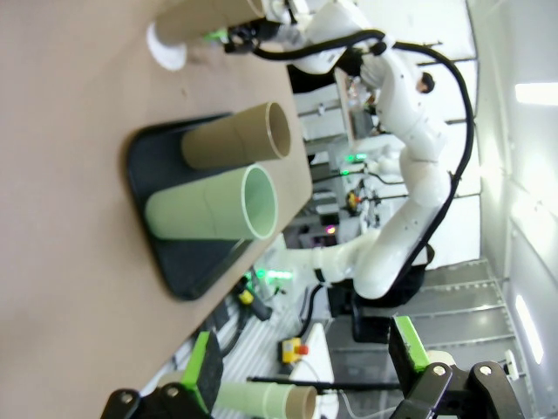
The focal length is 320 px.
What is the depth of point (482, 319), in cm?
311.6
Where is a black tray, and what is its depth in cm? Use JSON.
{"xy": [190, 264], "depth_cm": 47.5}
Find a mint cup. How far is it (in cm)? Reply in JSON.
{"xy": [229, 205], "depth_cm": 33.1}
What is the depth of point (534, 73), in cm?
232.3
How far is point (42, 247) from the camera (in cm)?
25.9
